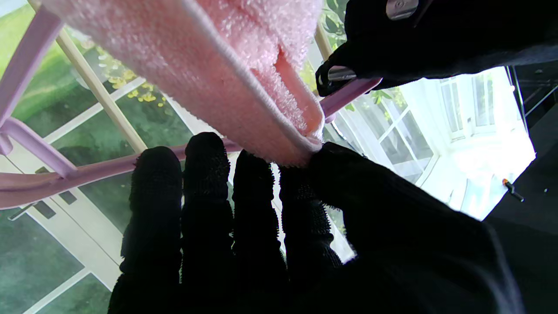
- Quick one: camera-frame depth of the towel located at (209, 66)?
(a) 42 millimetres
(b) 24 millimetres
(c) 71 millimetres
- c
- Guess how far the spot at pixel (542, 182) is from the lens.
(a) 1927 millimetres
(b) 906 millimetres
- a
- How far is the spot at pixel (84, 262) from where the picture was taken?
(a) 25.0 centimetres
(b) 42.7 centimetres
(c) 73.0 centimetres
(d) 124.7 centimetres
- b
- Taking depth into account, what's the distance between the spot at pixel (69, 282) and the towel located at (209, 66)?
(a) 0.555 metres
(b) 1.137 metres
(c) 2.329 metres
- a
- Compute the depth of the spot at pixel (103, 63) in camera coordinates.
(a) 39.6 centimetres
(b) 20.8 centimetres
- a
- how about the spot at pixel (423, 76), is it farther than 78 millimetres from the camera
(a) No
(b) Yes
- b
